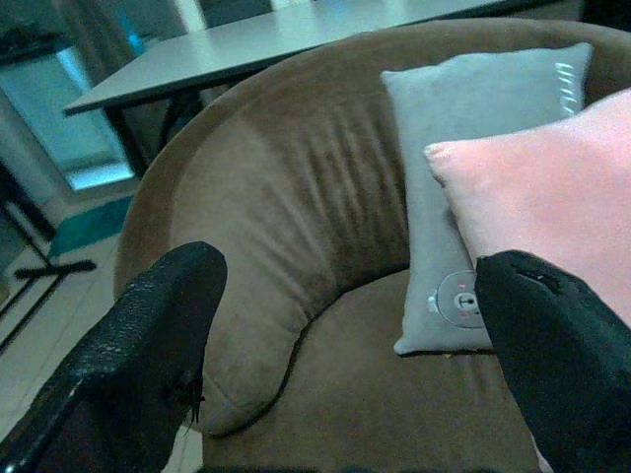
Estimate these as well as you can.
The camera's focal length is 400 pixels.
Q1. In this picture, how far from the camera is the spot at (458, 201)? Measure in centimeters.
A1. It's 43.1 centimeters away.

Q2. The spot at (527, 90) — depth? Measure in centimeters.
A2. 52.3 centimeters, roughly.

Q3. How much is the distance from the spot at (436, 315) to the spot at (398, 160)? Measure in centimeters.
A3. Around 26.4 centimeters.

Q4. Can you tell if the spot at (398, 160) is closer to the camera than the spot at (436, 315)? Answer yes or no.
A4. no

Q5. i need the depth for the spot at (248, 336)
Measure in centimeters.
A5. About 53.0 centimeters from the camera.

